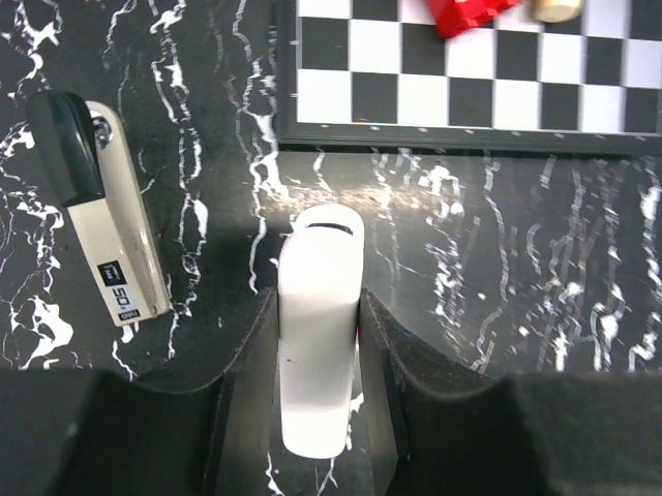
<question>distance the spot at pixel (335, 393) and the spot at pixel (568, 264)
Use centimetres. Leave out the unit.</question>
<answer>27.4</answer>
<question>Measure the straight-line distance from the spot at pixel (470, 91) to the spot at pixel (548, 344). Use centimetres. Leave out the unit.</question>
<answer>21.6</answer>
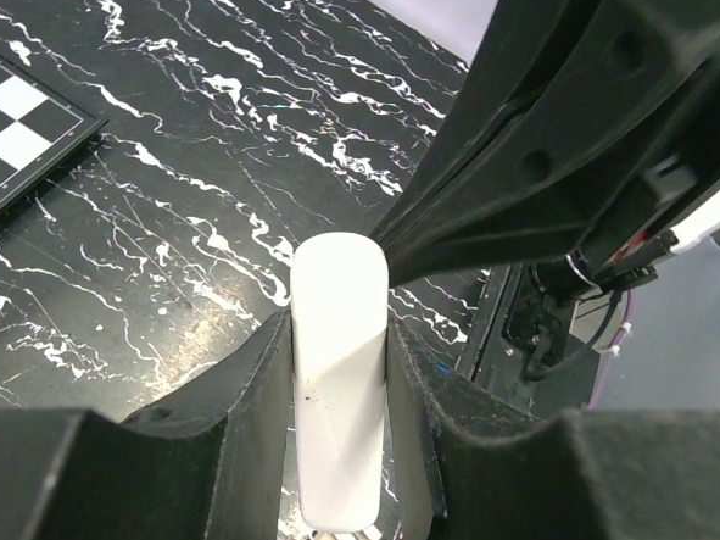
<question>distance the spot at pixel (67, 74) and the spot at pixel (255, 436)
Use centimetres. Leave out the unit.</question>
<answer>50.5</answer>
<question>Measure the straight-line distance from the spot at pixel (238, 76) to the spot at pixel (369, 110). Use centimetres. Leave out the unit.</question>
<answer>15.4</answer>
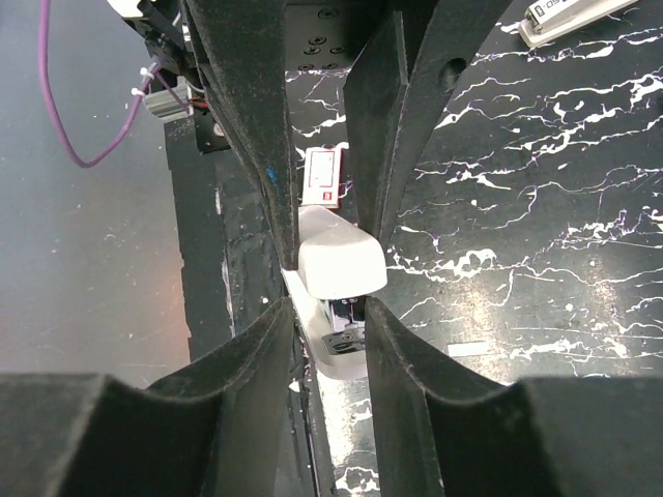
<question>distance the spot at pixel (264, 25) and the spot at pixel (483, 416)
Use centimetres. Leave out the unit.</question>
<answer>8.8</answer>
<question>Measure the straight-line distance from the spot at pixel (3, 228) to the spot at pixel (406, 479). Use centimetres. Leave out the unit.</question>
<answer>64.6</answer>
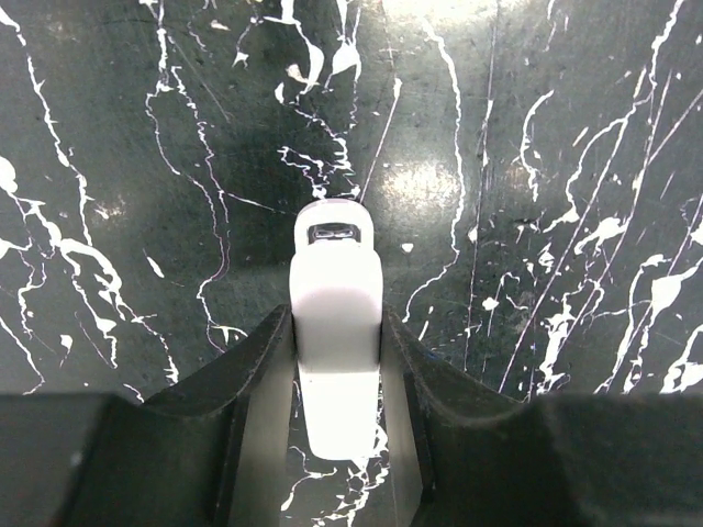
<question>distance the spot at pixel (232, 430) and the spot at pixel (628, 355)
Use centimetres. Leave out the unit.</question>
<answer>21.5</answer>
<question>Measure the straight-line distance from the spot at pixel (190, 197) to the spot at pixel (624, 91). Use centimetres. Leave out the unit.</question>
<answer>16.0</answer>
